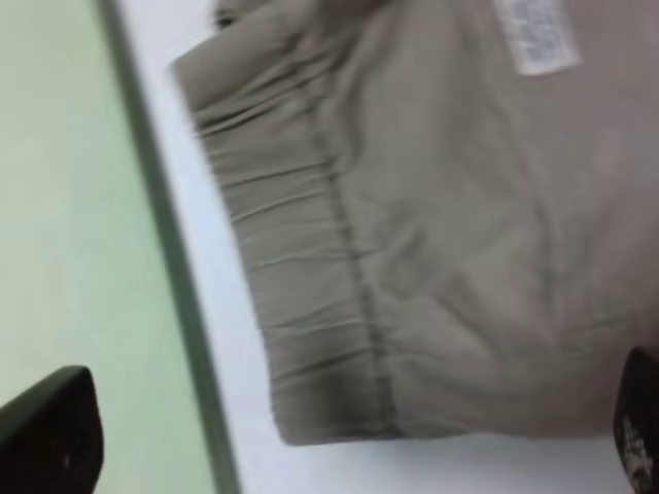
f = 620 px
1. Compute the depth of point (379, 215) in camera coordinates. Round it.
22 centimetres
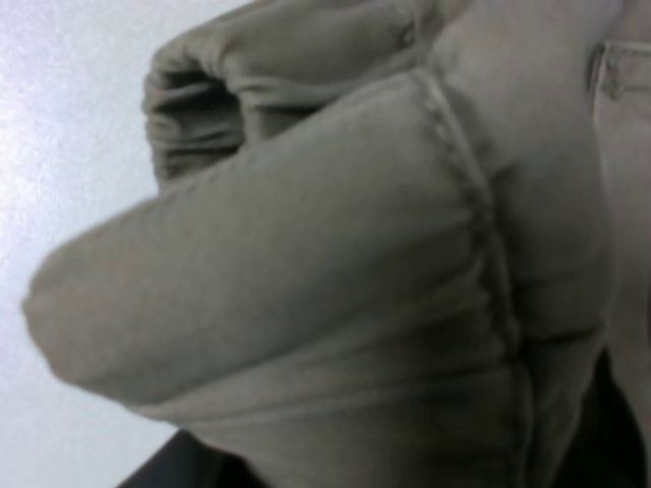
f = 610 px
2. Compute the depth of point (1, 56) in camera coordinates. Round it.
12 centimetres
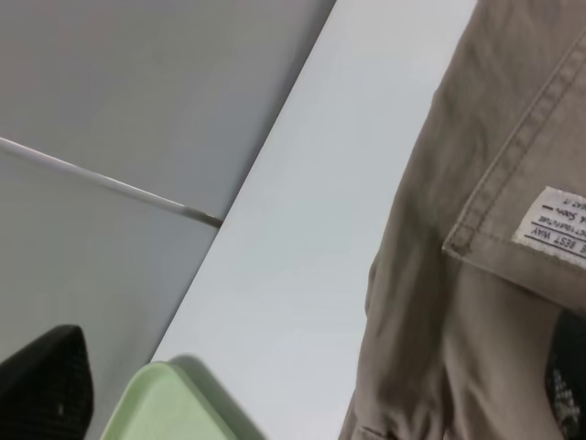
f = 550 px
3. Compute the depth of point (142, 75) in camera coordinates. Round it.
31 centimetres
